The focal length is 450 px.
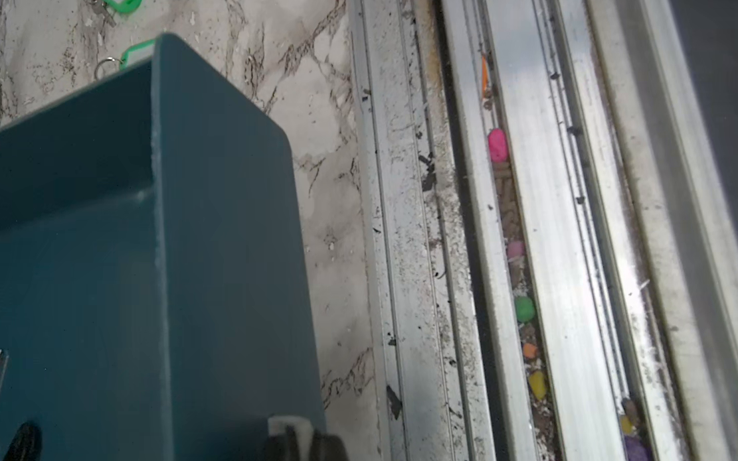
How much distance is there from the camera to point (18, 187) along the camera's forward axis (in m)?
0.16

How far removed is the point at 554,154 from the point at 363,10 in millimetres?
126

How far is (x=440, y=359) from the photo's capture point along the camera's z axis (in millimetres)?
228

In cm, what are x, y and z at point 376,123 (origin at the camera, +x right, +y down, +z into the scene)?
(0.2, -5.4, 24.1)

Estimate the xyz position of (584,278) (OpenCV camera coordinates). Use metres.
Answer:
(0.087, 0.018, 0.205)

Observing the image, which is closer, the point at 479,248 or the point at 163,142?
the point at 163,142

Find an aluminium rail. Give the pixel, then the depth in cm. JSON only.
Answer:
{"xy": [514, 208], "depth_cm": 21.6}

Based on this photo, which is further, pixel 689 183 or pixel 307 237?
pixel 307 237

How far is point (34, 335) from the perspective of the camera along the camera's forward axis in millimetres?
177

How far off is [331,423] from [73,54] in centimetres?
30.9

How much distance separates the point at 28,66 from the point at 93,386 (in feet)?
0.95

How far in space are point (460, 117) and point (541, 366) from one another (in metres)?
0.11

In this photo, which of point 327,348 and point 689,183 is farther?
point 327,348

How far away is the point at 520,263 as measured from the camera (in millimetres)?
213

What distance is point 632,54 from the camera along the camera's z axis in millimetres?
211

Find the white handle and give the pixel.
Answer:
(284, 424)

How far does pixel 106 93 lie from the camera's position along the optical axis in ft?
0.41

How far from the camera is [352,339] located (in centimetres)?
22.5

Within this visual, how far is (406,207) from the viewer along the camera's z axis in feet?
0.77
